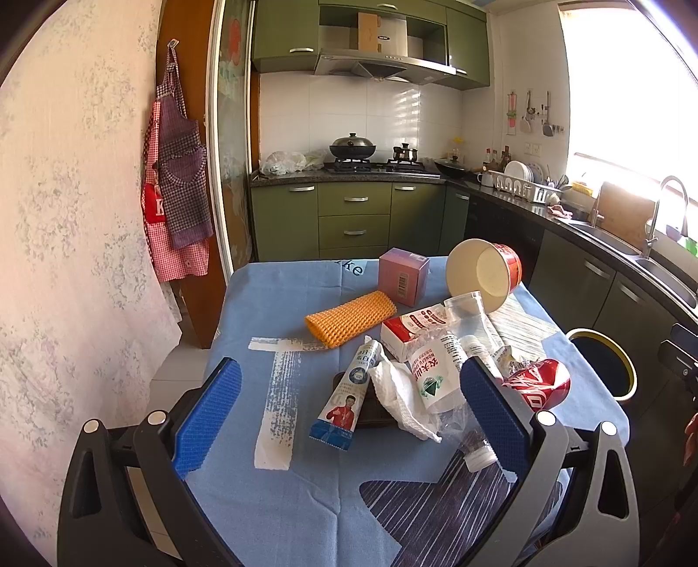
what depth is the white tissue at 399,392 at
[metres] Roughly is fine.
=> 0.23 metres from the camera.
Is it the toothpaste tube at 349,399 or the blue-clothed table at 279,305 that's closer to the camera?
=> The nearer one is the toothpaste tube.
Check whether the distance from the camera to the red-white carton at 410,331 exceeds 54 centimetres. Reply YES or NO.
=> NO
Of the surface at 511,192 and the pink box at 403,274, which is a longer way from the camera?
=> The more distant is the surface at 511,192.
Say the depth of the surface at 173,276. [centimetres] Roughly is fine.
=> Roughly 97 centimetres from the viewpoint.
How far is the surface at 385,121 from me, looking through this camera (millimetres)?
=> The camera is 1786 millimetres from the surface at 385,121.
